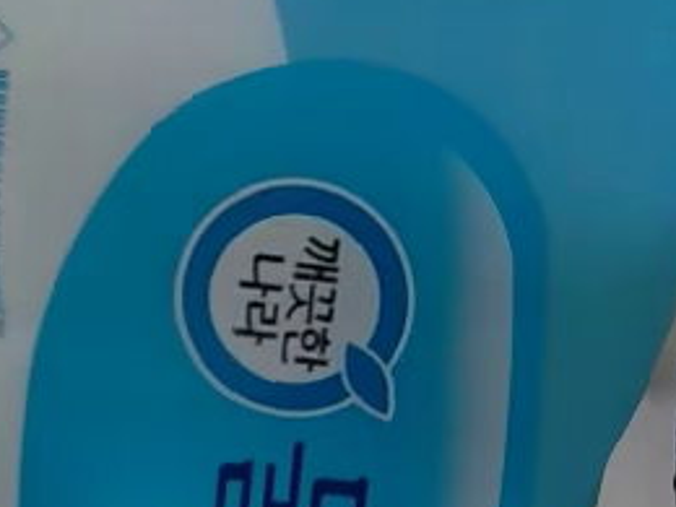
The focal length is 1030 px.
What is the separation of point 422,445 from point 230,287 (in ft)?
0.080

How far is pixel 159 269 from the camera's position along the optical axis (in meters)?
0.099

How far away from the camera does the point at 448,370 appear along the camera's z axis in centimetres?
9.9

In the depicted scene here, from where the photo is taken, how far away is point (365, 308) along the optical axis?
0.322 ft

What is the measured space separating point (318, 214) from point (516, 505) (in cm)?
3.5

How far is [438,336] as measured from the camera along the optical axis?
0.098m

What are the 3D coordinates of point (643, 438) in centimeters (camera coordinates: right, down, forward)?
(4.2, 2.6, 13.8)

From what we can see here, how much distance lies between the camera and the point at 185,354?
0.100 meters

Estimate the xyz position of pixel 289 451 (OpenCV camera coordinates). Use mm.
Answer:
(-5, 19, 100)

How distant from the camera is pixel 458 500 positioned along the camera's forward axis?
0.328 feet

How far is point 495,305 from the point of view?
0.322 ft

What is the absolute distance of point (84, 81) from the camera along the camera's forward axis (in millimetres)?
91

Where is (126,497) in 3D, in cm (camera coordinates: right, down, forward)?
(-2.1, 2.4, 10.2)

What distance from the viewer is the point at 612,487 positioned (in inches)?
5.52
